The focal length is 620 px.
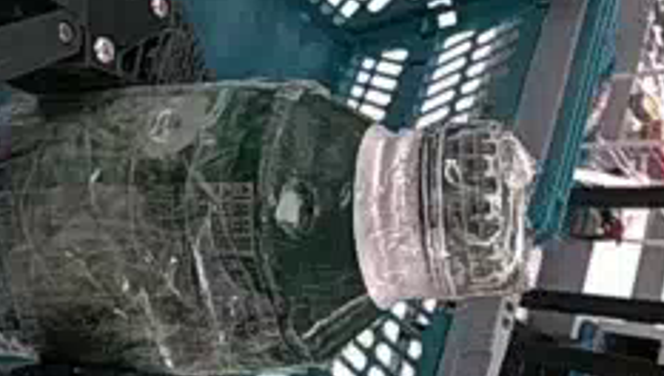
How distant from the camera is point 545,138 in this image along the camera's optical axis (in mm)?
323

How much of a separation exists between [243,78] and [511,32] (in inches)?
8.00

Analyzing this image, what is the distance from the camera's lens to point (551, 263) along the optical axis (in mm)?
2299

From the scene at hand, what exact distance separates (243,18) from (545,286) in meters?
2.078

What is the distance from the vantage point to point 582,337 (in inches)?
78.49

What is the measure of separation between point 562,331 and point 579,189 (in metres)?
0.597

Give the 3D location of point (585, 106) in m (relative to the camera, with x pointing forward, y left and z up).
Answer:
(0.319, -0.136, 0.044)

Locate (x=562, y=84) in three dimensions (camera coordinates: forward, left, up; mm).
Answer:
(331, -128, 58)

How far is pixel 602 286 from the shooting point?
2.251 meters

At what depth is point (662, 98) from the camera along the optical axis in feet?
8.461

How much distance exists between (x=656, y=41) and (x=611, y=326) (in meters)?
1.328

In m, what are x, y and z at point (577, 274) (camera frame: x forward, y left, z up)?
(2.206, -0.921, -0.327)

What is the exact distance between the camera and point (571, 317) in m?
2.023

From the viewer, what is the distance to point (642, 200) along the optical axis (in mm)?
1538

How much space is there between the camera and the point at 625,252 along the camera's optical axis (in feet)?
7.797

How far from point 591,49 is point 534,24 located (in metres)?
0.052

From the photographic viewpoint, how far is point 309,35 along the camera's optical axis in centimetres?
51.5
